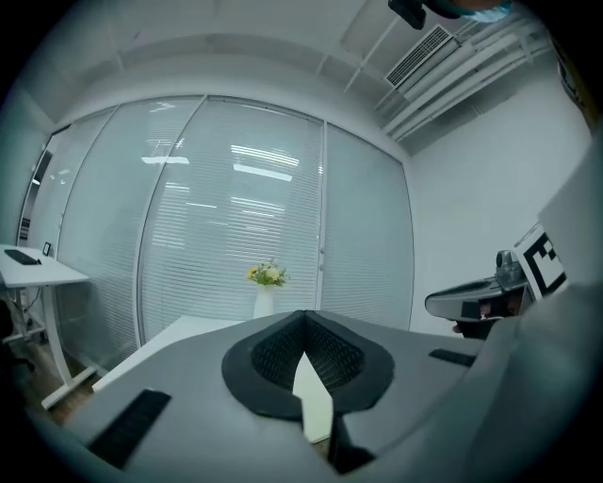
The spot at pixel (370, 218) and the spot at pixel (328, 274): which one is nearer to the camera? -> The spot at pixel (328, 274) is closer to the camera.
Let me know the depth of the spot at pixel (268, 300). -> Estimated at 0.565 metres.
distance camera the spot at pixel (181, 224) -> Roughly 0.626 metres.
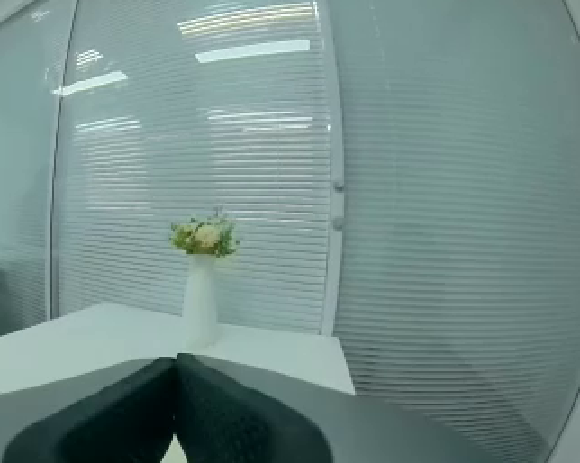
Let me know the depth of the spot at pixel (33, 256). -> Estimated at 0.815 metres.
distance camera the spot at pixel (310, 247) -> Roughly 0.791 metres.
